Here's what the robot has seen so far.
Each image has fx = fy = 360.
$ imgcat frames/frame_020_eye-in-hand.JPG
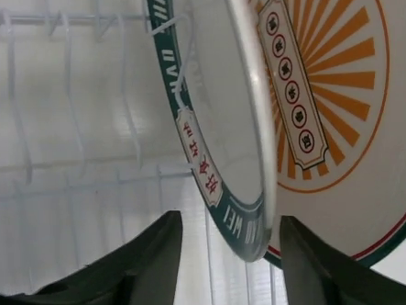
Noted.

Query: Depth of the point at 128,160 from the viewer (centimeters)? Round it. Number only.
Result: 27
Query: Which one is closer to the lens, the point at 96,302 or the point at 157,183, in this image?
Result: point at 96,302
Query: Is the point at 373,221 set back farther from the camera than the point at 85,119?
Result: no
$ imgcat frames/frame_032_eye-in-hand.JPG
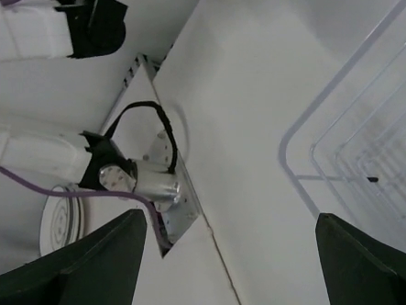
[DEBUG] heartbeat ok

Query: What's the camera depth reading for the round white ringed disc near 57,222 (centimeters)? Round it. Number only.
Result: 95
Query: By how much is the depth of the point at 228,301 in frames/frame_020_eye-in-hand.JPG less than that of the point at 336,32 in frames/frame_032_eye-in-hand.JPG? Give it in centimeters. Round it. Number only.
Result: 11
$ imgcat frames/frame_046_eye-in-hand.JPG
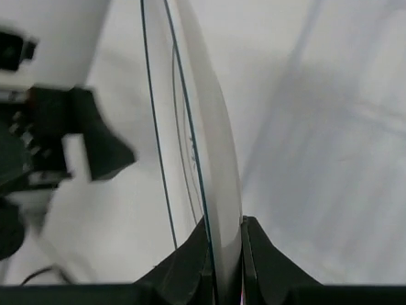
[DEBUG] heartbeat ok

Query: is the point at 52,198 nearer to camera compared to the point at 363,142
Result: no
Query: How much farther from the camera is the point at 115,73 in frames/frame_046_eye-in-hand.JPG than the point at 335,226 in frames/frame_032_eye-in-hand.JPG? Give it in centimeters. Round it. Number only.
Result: 48
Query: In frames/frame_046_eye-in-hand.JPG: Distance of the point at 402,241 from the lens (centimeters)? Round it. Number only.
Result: 30
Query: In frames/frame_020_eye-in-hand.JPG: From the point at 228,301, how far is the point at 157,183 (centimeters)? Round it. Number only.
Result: 12
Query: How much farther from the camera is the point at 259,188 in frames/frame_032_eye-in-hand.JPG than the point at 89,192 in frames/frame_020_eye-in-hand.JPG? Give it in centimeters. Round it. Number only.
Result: 20
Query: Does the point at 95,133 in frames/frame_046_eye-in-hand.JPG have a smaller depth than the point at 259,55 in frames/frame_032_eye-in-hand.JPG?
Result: yes
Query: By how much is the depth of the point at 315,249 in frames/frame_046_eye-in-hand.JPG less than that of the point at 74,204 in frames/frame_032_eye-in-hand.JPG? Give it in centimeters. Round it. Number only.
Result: 54
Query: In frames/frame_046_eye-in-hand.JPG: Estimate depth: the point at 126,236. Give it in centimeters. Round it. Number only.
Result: 55
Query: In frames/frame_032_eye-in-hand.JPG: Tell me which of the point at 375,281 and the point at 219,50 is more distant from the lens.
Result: point at 219,50
